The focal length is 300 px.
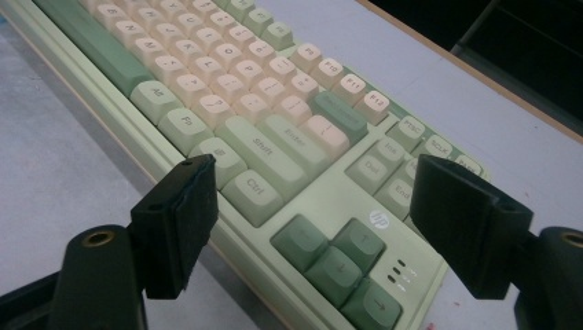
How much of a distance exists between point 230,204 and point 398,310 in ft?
0.263

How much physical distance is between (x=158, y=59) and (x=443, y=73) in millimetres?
314

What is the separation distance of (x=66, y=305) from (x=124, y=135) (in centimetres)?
11.2

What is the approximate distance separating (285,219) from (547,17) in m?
1.628

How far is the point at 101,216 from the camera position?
0.427ft

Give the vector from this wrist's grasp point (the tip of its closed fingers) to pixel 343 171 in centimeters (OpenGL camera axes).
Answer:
(1.8, 0.3, -4.4)

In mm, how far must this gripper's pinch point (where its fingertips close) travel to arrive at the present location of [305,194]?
30

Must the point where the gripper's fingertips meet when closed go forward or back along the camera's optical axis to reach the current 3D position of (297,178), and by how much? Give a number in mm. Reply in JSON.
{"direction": "forward", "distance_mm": 26}

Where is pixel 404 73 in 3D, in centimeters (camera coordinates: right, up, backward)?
(12.1, 9.7, -31.6)

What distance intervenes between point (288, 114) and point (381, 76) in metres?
0.169

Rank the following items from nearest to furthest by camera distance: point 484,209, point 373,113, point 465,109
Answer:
point 484,209 → point 373,113 → point 465,109

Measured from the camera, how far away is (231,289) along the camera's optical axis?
0.421 feet

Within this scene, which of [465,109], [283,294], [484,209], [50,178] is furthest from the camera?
[465,109]

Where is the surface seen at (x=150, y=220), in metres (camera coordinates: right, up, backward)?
(-0.029, -0.012, -0.063)

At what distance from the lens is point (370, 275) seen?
12.5 centimetres

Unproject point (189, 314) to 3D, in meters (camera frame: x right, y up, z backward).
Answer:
(-0.040, -0.059, -0.118)

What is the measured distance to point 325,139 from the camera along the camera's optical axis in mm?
160

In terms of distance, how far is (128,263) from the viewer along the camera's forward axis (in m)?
0.056

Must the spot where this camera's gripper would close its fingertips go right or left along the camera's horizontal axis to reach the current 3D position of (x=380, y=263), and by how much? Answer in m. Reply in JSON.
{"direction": "right", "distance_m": 0.030}

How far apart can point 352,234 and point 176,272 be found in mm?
80

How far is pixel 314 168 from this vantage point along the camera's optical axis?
147mm

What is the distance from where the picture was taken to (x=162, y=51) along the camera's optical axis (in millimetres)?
168

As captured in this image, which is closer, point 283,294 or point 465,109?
point 283,294

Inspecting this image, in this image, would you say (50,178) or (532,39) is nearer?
(50,178)

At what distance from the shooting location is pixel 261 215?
0.414 feet

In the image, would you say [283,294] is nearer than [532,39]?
Yes

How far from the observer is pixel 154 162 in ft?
0.443
